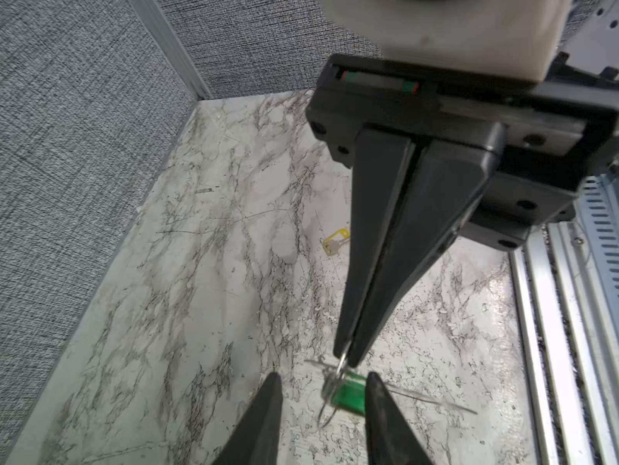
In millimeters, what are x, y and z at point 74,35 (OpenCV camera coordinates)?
(-441, -345, 518)

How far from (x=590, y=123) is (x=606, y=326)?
36.3 cm

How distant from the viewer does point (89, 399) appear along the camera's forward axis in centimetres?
41.5

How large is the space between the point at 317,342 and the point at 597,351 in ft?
1.08

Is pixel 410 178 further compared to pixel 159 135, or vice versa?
pixel 159 135

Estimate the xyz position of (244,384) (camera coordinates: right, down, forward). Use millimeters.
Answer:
(-90, 200, 363)

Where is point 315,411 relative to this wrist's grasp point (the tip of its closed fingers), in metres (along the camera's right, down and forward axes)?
(0.006, 0.160, 0.233)

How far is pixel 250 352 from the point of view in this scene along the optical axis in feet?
1.25

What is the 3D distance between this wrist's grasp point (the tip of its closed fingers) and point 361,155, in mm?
80

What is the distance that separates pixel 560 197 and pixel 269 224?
1.399 ft

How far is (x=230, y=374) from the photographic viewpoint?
14.78 inches

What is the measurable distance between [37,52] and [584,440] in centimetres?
91.7

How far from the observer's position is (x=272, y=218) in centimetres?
48.7

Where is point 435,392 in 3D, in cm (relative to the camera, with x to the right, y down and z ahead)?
(15.2, 17.9, 30.1)

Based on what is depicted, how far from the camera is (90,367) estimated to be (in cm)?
44.1

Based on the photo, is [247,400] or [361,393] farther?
[247,400]

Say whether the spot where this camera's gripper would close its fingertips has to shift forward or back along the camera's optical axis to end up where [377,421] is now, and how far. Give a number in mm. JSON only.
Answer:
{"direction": "back", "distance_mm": 23}

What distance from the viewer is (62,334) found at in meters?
0.50

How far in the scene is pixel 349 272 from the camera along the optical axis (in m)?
0.10

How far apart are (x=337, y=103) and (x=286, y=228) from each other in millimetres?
374

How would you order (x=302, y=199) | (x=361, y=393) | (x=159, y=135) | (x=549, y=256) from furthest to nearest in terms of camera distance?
(x=159, y=135) → (x=302, y=199) → (x=549, y=256) → (x=361, y=393)

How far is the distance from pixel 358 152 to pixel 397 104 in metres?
0.02

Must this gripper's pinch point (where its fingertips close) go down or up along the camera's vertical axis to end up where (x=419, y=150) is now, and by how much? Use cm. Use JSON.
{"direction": "up", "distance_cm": 8.0}

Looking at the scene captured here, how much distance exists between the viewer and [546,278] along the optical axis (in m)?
0.33

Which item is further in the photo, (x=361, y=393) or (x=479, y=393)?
(x=479, y=393)

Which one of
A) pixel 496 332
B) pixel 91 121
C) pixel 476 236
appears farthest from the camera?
pixel 91 121

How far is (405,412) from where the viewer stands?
30.0cm
